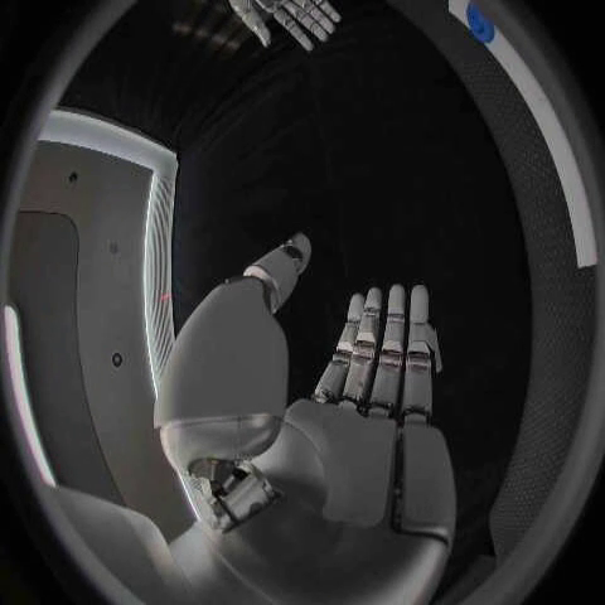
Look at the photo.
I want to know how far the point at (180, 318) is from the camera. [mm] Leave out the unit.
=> 1077
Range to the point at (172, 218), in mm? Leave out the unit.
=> 1185
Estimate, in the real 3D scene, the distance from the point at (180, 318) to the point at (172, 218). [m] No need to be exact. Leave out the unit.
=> 0.75
